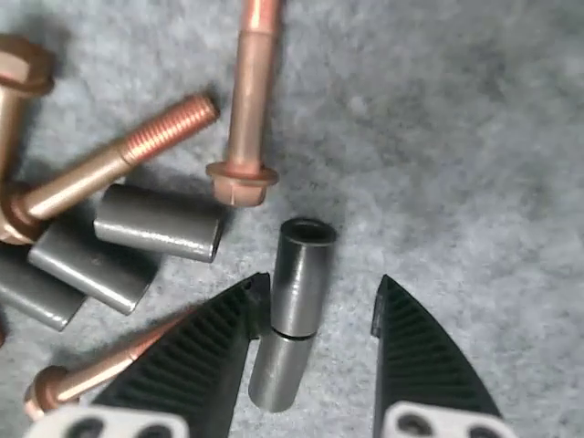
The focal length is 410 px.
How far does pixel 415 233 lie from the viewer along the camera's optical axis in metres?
0.136

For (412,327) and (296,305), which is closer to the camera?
(412,327)

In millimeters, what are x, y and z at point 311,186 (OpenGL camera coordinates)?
(3, 10, -130)

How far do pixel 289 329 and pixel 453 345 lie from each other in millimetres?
53

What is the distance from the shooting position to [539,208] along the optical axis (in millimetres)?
132

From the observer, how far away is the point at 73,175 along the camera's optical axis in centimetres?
12.0

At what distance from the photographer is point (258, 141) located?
11.5cm

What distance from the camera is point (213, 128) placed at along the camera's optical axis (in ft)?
0.406

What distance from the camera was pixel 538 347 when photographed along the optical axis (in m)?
0.154

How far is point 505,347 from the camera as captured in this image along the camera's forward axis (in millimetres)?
154

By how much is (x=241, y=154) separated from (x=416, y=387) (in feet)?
0.236

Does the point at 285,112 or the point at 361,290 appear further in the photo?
the point at 361,290

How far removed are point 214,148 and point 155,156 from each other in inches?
0.69

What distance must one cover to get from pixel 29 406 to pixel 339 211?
0.132m

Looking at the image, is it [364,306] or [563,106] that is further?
[364,306]

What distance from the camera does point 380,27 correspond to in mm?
112

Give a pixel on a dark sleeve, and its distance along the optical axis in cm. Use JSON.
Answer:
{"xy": [301, 272], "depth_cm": 12.4}

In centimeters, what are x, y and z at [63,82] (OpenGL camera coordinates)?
(-6.9, 4.0, -12.0)
